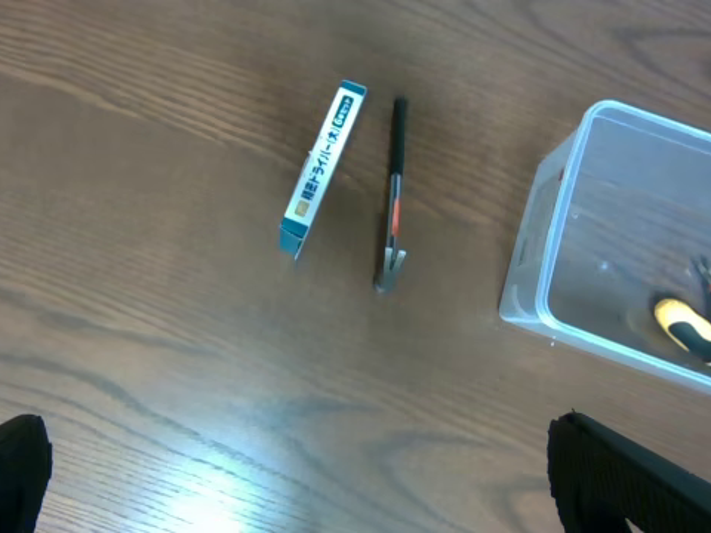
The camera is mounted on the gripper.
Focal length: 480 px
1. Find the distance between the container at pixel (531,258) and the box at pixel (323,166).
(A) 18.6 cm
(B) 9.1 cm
A
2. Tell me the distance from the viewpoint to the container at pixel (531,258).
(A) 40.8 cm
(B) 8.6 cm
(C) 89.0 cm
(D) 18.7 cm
A
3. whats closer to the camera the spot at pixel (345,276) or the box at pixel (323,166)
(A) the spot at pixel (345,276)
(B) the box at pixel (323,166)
B
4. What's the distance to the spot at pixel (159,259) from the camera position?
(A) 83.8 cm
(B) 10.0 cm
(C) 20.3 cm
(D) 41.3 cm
D
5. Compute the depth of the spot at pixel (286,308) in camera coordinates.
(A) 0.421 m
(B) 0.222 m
A
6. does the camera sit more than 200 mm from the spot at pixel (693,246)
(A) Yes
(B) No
A
